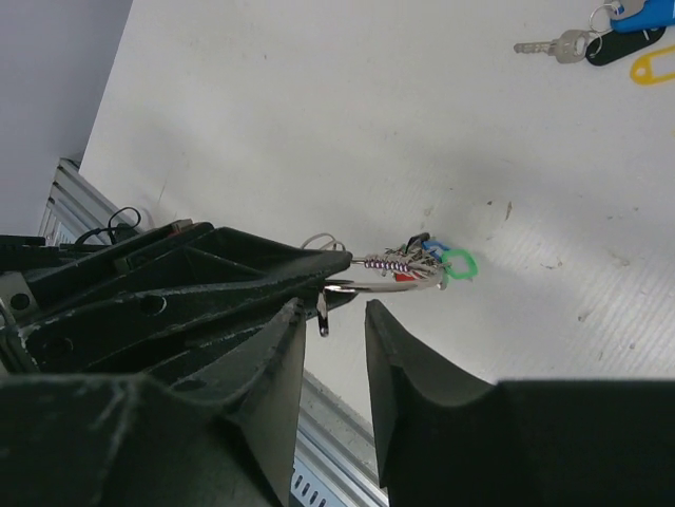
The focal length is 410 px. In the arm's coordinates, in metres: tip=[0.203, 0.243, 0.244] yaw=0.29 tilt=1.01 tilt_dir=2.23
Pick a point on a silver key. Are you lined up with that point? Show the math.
Silver key: pixel (567, 48)
Where the gripper would land if lowered straight down: (472, 285)
Gap right in the image ≈ 0.074 m
Gap up in the image ≈ 0.185 m
Image right, in the arm's axes = (cos(yaw), sin(yaw)) = (cos(0.29), sin(0.29)) = (0.958, 0.286)
Image up, in the arm's axes = (-sin(yaw), cos(yaw)) = (-0.286, 0.958)
Move = gap right · image right + gap up · image up = 0.074 · (0.958, 0.286) + 0.185 · (-0.286, 0.958) = (0.018, 0.198) m
New position = tip + move = (0.203, 0.243) + (0.018, 0.198) = (0.221, 0.441) m
Distance to move = √(0.018² + 0.198²) = 0.199 m
Lined up (within 0.02 m)? 0.199 ≥ 0.02, so no
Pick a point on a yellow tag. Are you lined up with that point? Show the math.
Yellow tag: pixel (655, 68)
Where the gripper would land if lowered straight down: (472, 285)
Gap right in the image ≈ 0.128 m
Gap up in the image ≈ 0.156 m
Image right, in the arm's axes = (cos(yaw), sin(yaw)) = (cos(0.29), sin(0.29)) = (0.958, 0.286)
Image up, in the arm's axes = (-sin(yaw), cos(yaw)) = (-0.286, 0.958)
Move = gap right · image right + gap up · image up = 0.128 · (0.958, 0.286) + 0.156 · (-0.286, 0.958) = (0.078, 0.186) m
New position = tip + move = (0.203, 0.243) + (0.078, 0.186) = (0.281, 0.429) m
Distance to move = √(0.078² + 0.186²) = 0.202 m
Lined up (within 0.02 m)? 0.202 ≥ 0.02, so no
